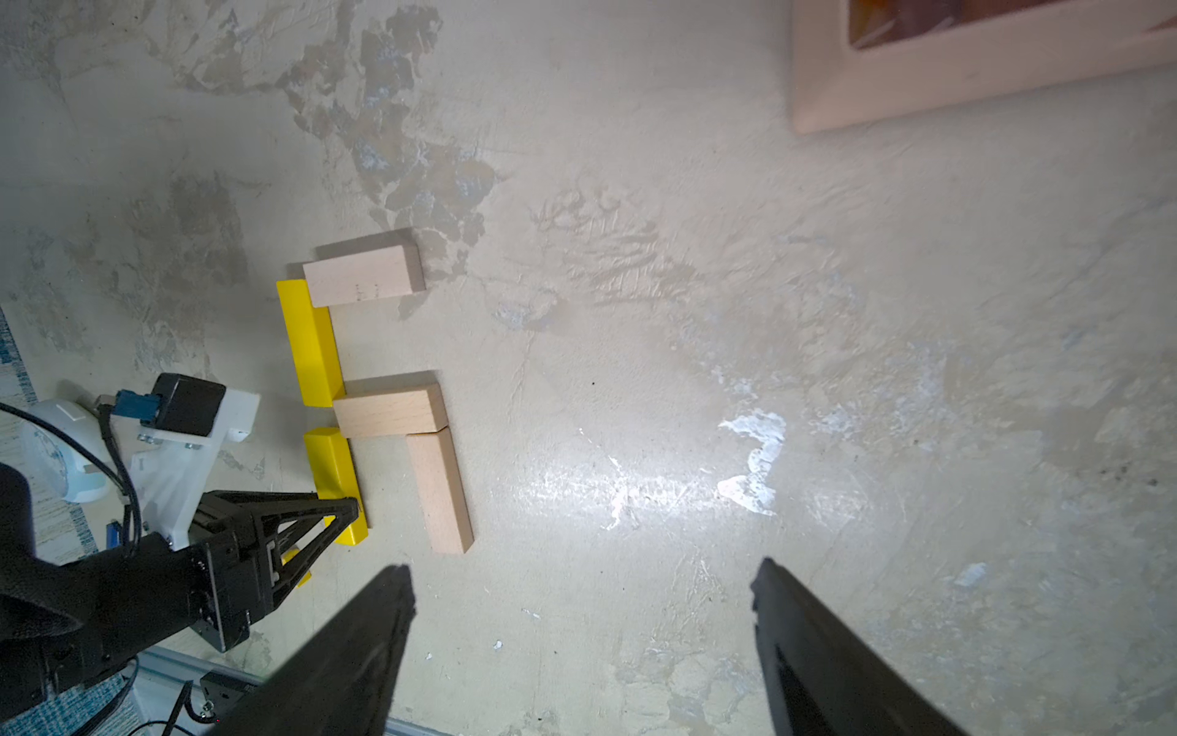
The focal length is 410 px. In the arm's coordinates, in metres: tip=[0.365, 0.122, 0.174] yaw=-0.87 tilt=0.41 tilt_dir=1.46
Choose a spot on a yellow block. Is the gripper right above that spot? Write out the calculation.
Yellow block: pixel (308, 323)
Going straight down, the gripper lands at: (661, 408)
Offset right in the image ≈ -0.253 m
Offset up in the image ≈ 0.041 m
Image right, in the arm's axes = (cos(yaw), sin(yaw)) = (cos(-0.87), sin(-0.87)) = (0.645, -0.764)
Image up, in the arm's axes = (-sin(yaw), cos(yaw)) = (0.764, 0.645)
Move = offset right · image right + offset up · image up = -0.253 · (0.645, -0.764) + 0.041 · (0.764, 0.645) = (-0.132, 0.220) m
New position = tip + move = (0.365, 0.122) + (-0.132, 0.220) = (0.233, 0.342) m
Length of the move = √((-0.132)² + 0.220²) = 0.257 m
Lined up (within 0.02 m)? 0.257 ≥ 0.02, so no
